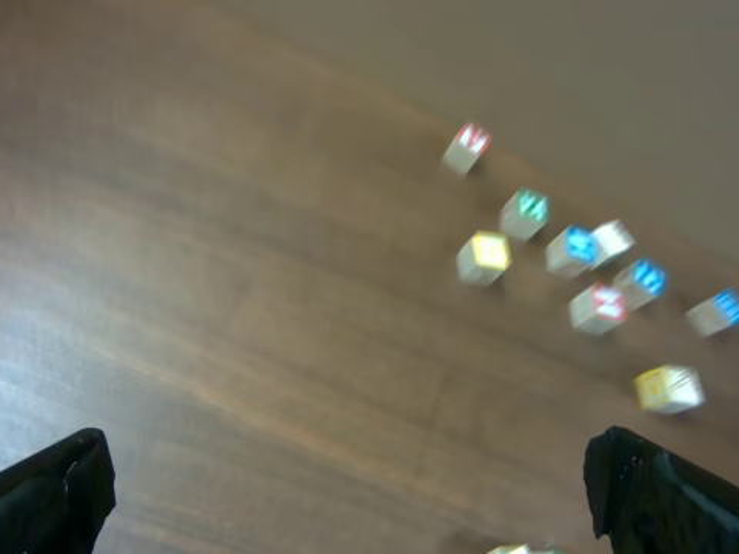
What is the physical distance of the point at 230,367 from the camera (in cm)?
33.8

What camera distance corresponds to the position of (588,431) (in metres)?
0.405

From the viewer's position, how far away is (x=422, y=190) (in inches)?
19.08

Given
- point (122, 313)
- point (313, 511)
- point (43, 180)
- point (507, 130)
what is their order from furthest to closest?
point (507, 130), point (43, 180), point (122, 313), point (313, 511)

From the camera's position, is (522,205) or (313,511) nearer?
(313,511)

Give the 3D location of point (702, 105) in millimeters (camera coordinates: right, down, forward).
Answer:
(306, -158, 461)

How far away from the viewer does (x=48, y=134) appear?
0.384 meters

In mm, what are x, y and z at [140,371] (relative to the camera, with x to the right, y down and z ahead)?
(-147, 61, 317)

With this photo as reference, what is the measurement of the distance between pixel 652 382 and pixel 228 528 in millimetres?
361

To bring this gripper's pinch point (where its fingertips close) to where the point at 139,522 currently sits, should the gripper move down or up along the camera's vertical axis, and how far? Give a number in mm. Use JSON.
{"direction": "down", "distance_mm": 105}

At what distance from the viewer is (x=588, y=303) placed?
1.473ft

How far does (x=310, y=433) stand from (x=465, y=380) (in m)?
0.131

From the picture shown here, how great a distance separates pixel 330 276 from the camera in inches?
15.79

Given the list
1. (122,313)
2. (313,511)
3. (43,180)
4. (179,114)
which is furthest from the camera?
(179,114)

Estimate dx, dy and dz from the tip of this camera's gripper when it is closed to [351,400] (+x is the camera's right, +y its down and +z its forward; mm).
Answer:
(-10, 54, 259)

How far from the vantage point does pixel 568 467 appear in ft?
1.254

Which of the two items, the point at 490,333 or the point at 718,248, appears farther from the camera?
the point at 718,248

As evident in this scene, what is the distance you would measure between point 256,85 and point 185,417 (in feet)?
1.072

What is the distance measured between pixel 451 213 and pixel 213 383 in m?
0.272

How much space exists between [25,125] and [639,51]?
1.698 ft

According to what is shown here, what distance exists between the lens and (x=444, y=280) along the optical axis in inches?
17.15

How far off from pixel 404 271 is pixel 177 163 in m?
0.209

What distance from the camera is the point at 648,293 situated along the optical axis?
0.471 metres

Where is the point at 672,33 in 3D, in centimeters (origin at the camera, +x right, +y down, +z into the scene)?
(25.5, -20.6, 42.3)

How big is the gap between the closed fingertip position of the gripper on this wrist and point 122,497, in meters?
0.248

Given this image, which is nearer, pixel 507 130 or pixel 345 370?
pixel 345 370

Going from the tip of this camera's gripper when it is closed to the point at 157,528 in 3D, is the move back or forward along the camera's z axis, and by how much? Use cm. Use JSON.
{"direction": "forward", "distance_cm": 18.3}
